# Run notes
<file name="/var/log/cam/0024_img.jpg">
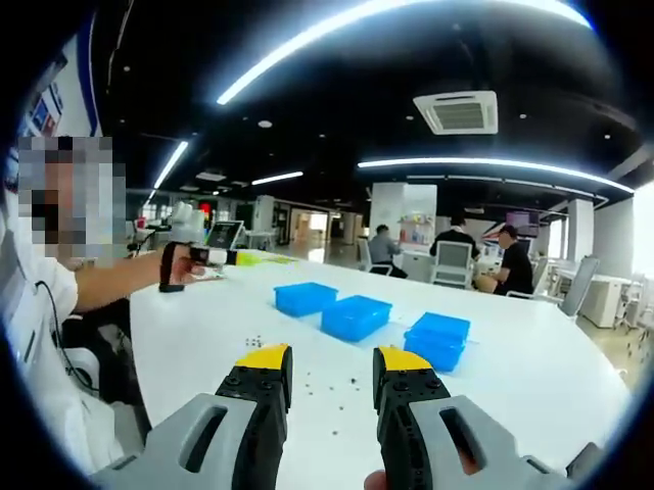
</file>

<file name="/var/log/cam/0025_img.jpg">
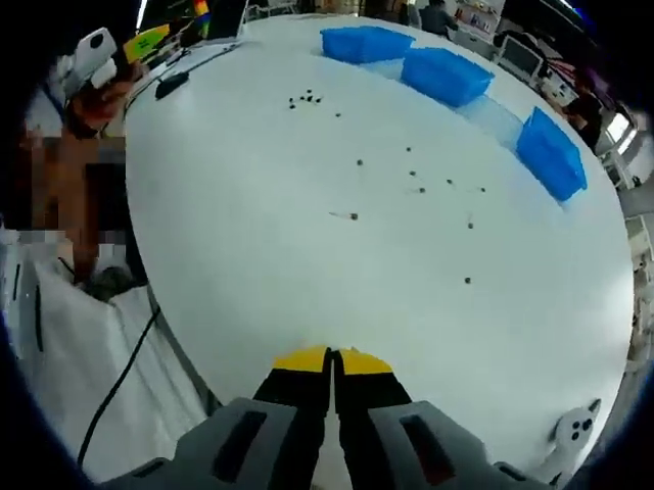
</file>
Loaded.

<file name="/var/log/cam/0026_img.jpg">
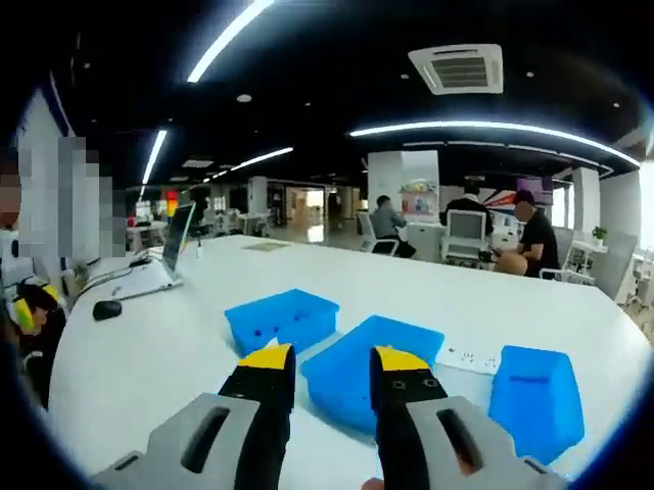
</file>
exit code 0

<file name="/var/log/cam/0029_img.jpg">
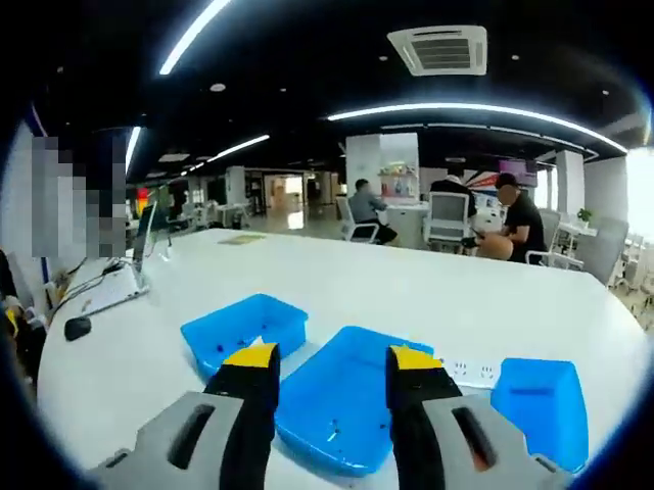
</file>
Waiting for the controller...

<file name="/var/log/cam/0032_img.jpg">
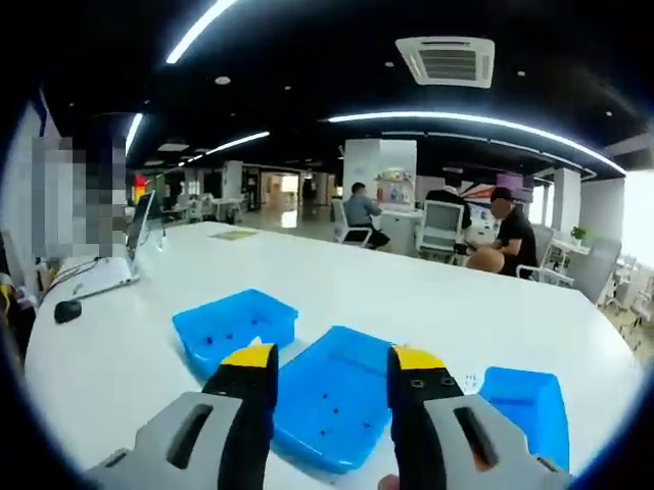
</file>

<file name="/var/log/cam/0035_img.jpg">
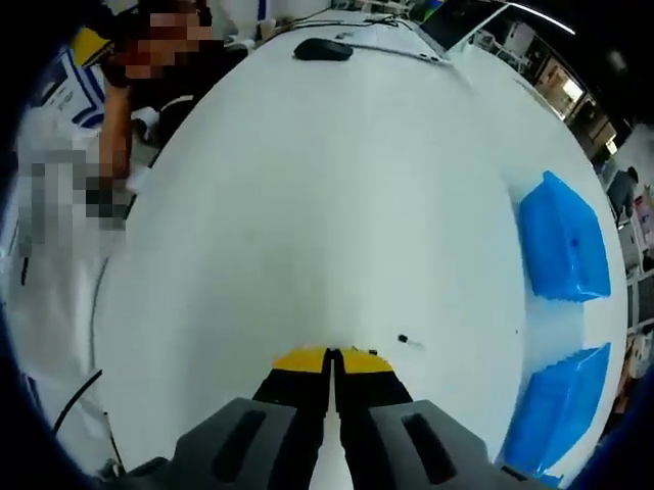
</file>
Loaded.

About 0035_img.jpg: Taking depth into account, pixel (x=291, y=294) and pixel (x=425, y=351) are 0.1 m apart.
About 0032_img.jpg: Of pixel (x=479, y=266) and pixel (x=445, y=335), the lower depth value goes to pixel (x=445, y=335).
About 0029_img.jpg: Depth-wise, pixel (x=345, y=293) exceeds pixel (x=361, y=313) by 0.1 m.
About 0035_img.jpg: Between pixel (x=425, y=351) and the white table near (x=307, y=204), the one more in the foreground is pixel (x=425, y=351).
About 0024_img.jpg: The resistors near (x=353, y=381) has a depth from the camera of 0.3 m.
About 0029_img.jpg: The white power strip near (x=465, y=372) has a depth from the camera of 0.2 m.
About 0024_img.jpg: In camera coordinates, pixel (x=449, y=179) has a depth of 4.5 m.
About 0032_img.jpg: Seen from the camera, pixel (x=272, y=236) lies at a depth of 1.1 m.
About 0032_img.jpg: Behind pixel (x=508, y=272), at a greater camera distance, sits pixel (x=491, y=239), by 0.8 m.
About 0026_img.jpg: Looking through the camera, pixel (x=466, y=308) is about 0.4 m away.
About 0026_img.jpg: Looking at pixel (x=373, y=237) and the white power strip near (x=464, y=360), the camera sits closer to the white power strip near (x=464, y=360).
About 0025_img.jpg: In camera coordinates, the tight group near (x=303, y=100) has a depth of 0.2 m.
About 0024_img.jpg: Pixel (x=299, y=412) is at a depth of 0.2 m.
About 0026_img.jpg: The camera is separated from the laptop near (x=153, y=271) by 0.6 m.
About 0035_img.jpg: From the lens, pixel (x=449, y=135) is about 0.2 m away.
